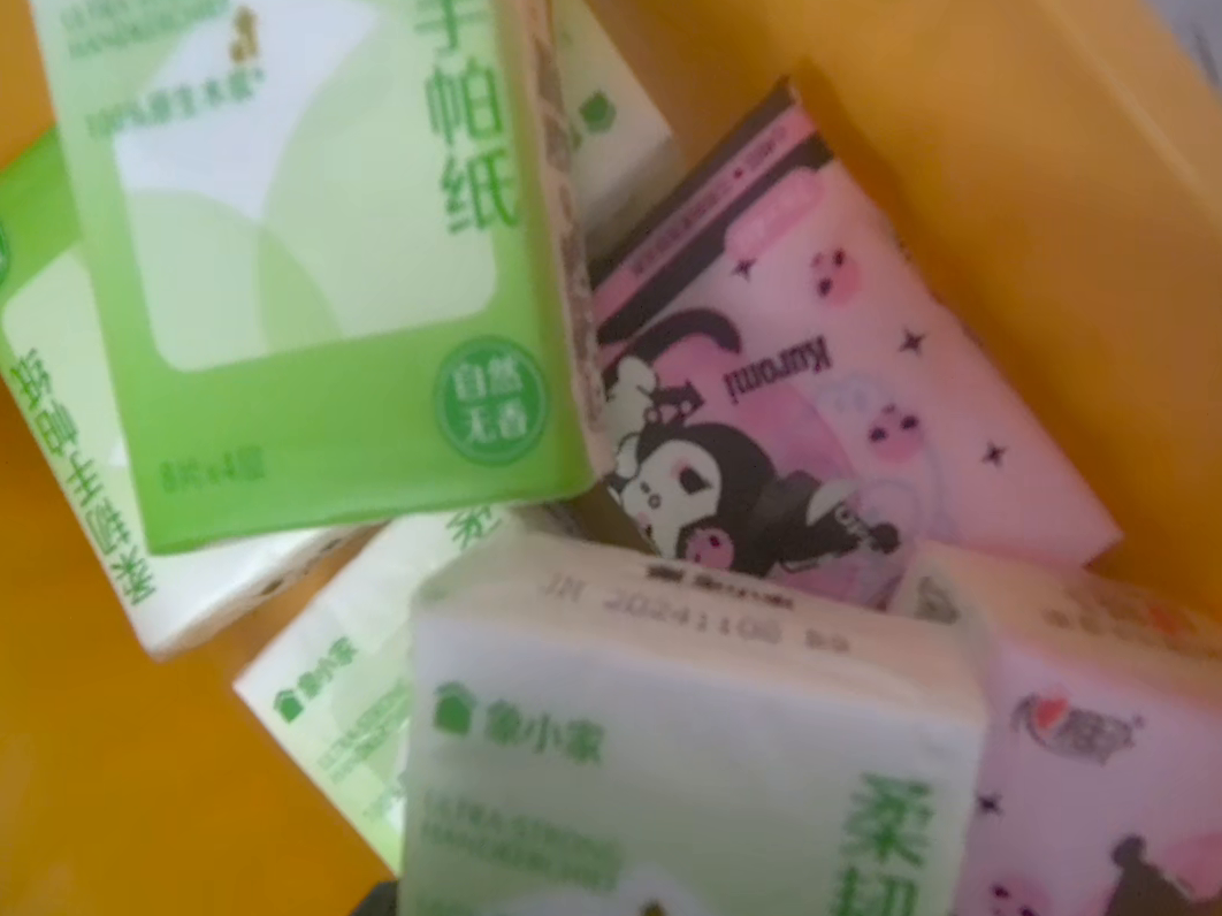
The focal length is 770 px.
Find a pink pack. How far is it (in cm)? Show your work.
Pixel: (820, 428)
Endpoints: (647, 537), (948, 313)
Size in pixels = √((948 - 647)² + (537 - 313)²) = 375 px
Physical size ≈ 4.8 cm
Distance = focal length × physical size / size in pixels = 770 × 4.8 / 375 = 9.9 cm
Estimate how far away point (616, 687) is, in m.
0.066
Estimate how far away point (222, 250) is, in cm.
8.4
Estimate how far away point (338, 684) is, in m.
0.117
